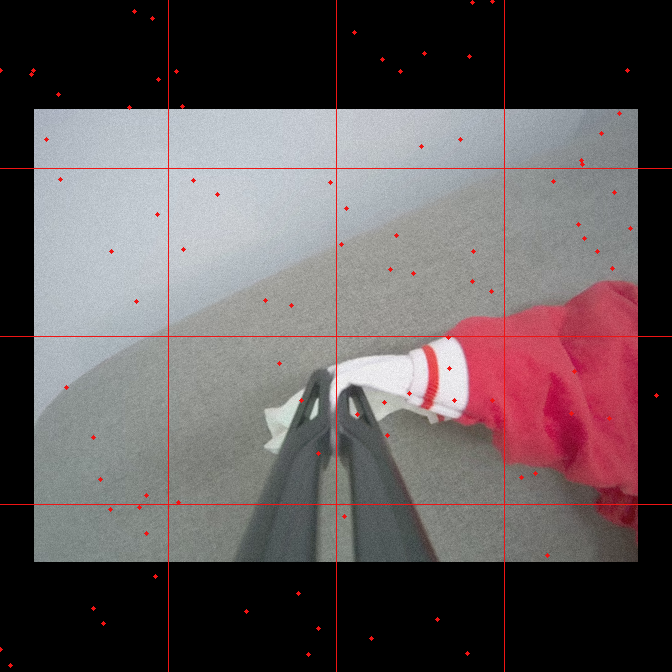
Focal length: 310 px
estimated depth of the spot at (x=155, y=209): 359 mm
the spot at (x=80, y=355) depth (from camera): 483 mm
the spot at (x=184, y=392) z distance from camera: 294 mm
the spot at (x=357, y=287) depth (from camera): 311 mm
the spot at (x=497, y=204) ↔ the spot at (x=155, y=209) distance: 394 mm
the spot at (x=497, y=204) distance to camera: 336 mm
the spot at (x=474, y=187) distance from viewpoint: 362 mm
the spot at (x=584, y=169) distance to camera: 340 mm
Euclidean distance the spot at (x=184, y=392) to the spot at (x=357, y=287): 194 mm
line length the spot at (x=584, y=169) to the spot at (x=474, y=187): 127 mm
